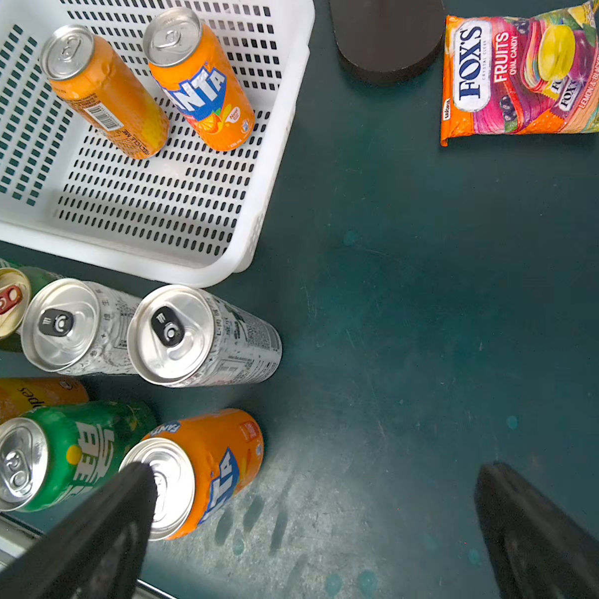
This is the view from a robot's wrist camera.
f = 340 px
**Question:** if the hand moves 0.5 m straight ahead, does it still fall short of the candy bag at x=523, y=80
a. Yes b. No
**Answer:** b

**Question:** How much up or down, in gripper terms, separates the jaws' aim from the candy bag at x=523, y=80?
a. up by 0.12 m b. down by 0.12 m
**Answer:** a

**Question:** In the direction the gripper is pointing, how far off is the green can at x=54, y=452?
a. 0.06 m b. 0.14 m c. 0.10 m
**Answer:** c

**Question:** Project the fingertip-to-orange can at x=200, y=454 vector onto the approach axis: how long is it?
a. 0.05 m b. 0.27 m c. 0.09 m d. 0.15 m
**Answer:** c

**Question:** Relative to the hand, does the orange can at x=200, y=454 fall on the left or right?
a. right b. left
**Answer:** b

**Question:** What left-right shift would put the TCP in line with the green can at x=54, y=452?
a. right by 0.17 m b. left by 0.17 m
**Answer:** b

**Question:** For the next grasp on the candy bag at x=523, y=80, shift left or shift right?
a. right b. left
**Answer:** a

